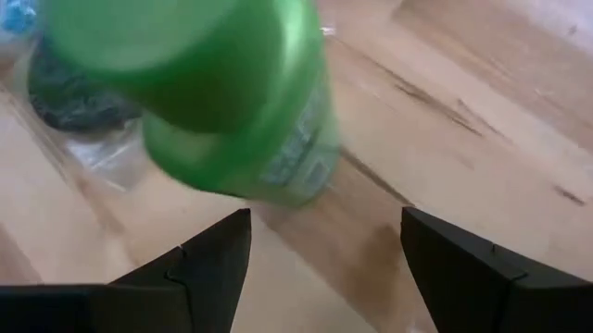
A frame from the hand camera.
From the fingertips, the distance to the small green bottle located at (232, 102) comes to 0.074 metres.
